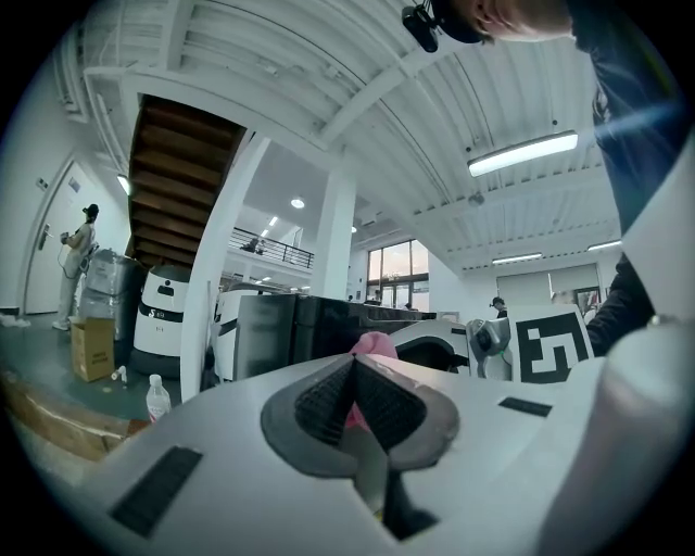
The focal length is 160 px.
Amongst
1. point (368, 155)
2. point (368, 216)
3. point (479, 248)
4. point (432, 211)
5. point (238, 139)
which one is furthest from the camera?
point (368, 216)

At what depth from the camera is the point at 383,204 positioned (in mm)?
2176

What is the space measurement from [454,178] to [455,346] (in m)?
2.486

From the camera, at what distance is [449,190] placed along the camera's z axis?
6.609 ft

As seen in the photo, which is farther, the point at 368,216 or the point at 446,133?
the point at 368,216

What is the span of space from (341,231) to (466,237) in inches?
124.76

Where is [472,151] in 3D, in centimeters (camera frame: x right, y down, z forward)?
(138.2, -137.5, 132.9)

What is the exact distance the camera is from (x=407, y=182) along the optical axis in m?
2.046

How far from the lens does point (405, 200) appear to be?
240.1cm

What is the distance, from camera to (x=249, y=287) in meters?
1.319

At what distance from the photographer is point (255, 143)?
45.46 inches

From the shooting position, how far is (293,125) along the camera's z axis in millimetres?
1163

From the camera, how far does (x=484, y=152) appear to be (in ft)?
4.214

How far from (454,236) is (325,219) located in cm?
300.7

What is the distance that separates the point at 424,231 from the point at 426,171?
129.1 centimetres

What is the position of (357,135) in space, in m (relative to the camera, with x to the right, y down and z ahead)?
(0.084, -1.481, 1.450)

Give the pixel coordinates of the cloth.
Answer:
(375, 345)

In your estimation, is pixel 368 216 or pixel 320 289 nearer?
pixel 320 289
